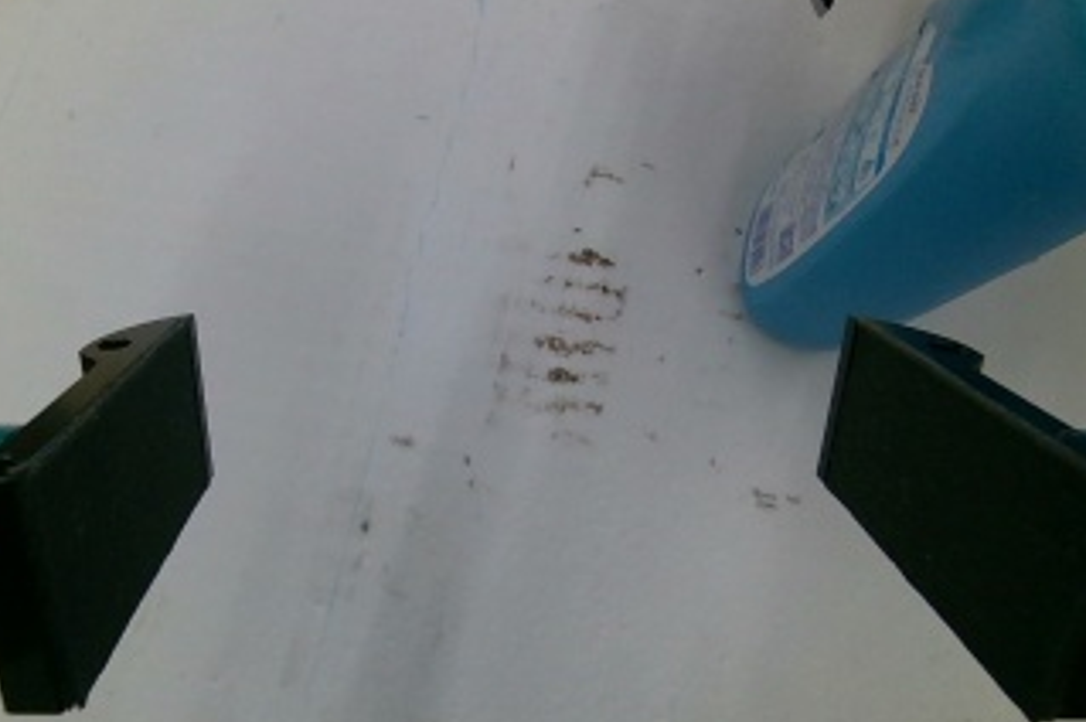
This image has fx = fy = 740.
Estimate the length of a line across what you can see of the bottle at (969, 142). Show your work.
Real span ≈ 5.9 cm
Edges: (913, 38), (1032, 256)
Apparent span = √((1032 − 913)² + (256 − 38)²) = 248 px
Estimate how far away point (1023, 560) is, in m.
0.069
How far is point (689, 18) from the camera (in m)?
0.291
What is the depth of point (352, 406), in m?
0.262
